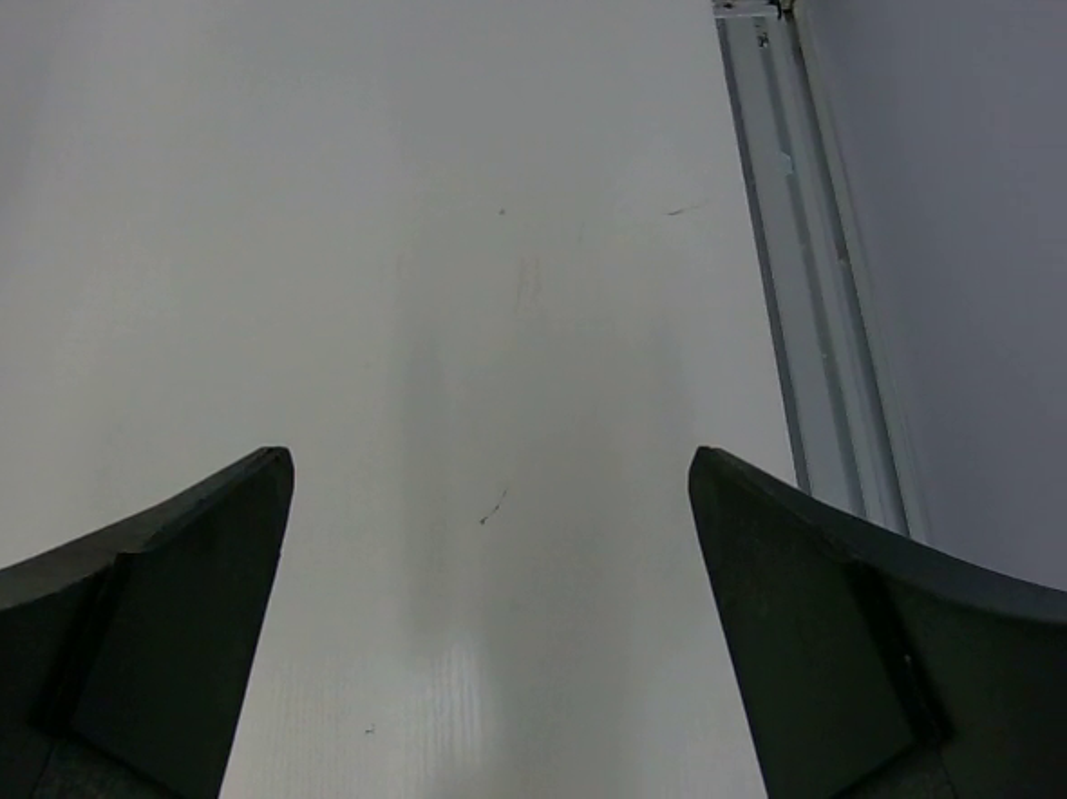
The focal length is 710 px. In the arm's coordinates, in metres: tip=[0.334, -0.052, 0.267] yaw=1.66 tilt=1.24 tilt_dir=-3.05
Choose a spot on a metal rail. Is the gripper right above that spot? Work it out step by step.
Metal rail: pixel (805, 257)
Going straight down, the gripper lands at: (502, 578)
Offset right in the image: about 0.200 m
Offset up in the image: about 0.200 m
Image right, in the arm's axes = (cos(yaw), sin(yaw)) = (cos(1.66), sin(1.66)) = (-0.089, 0.996)
Image up, in the arm's axes = (-sin(yaw), cos(yaw)) = (-0.996, -0.089)
Move = offset right * image right + offset up * image up = 0.200 * (-0.089, 0.996) + 0.200 * (-0.996, -0.089) = (-0.217, 0.181) m
New position = tip + move = (0.334, -0.052) + (-0.217, 0.181) = (0.117, 0.129) m
Distance to move = sqrt((-0.217)^2 + 0.181^2) = 0.283 m
Lined up (within 0.02 m)? 0.283 >= 0.02, so no
